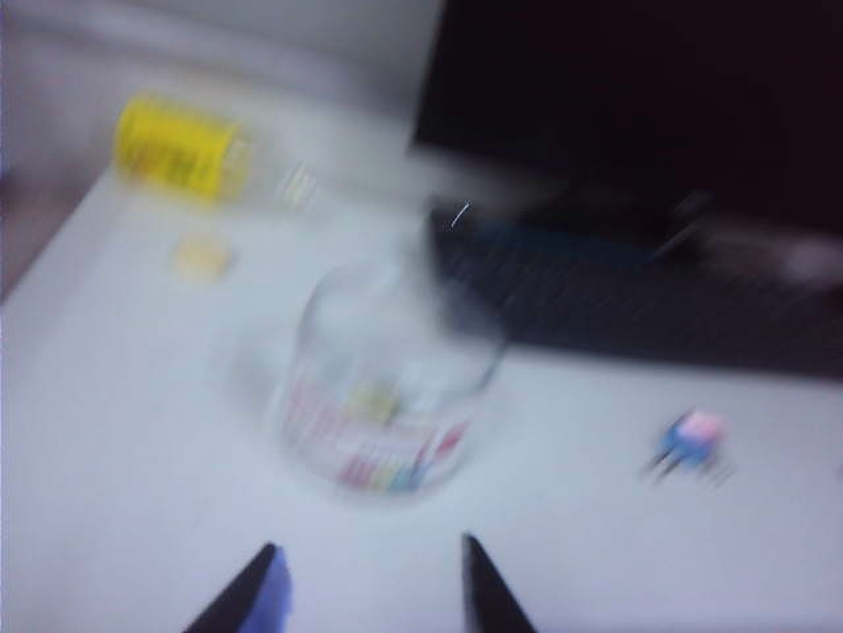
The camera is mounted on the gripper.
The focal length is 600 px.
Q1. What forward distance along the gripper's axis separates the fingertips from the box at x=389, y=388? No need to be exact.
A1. 14 centimeters

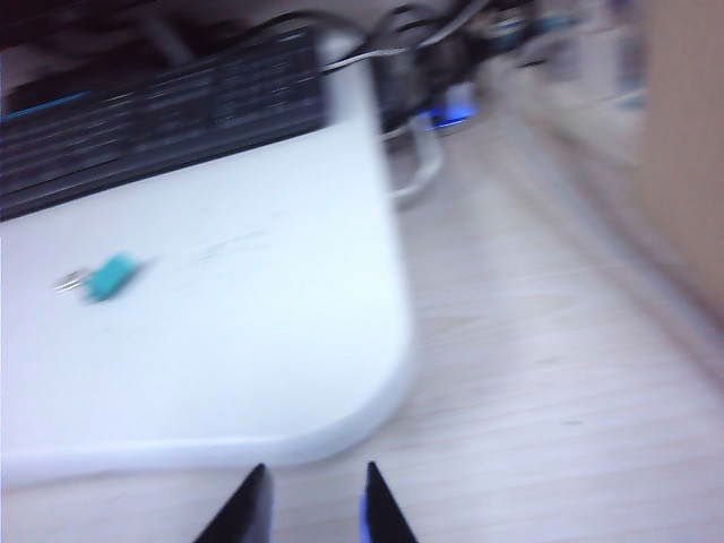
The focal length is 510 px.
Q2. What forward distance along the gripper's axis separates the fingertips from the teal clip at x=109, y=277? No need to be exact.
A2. 16 centimeters

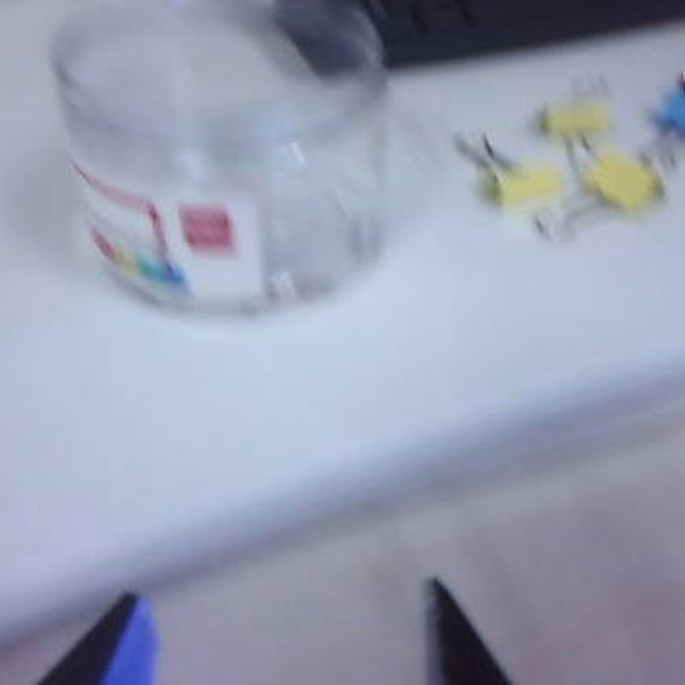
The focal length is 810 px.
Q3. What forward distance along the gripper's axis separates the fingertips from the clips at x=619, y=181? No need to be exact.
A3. 22 centimeters

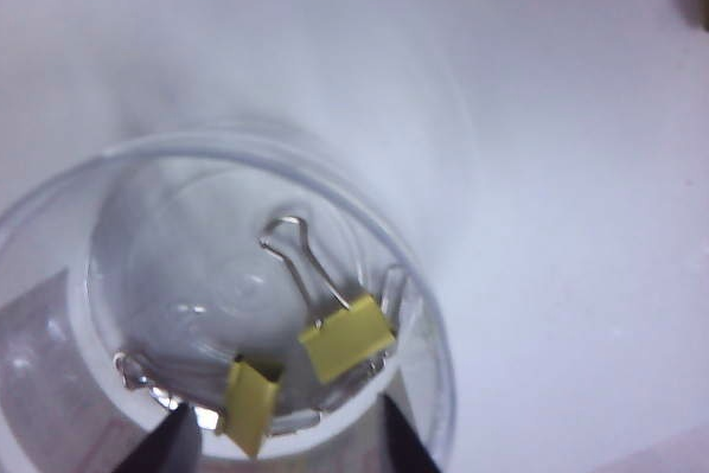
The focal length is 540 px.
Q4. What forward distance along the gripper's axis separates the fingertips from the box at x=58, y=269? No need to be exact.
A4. 6 centimeters

